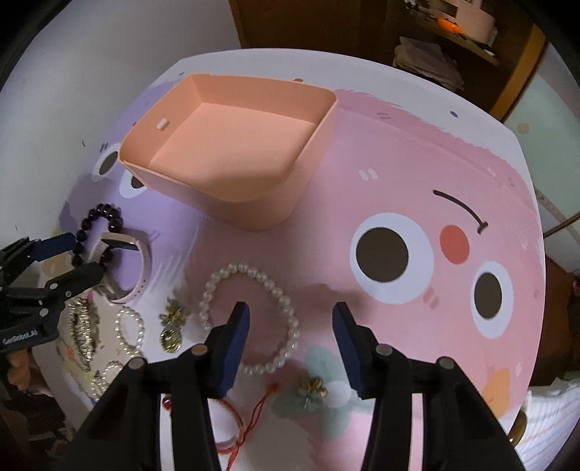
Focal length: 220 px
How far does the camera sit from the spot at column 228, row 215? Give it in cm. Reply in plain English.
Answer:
The camera sees the spot at column 228, row 215 at a depth of 14cm.
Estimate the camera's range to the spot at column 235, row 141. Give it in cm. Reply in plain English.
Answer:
The spot at column 235, row 141 has a depth from the camera of 19cm.
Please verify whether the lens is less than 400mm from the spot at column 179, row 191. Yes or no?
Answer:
Yes.
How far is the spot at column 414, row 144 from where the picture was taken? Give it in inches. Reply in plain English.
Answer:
Relative to the camera, the spot at column 414, row 144 sits at a depth of 7in.
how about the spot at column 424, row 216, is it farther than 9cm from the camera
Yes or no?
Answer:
Yes.
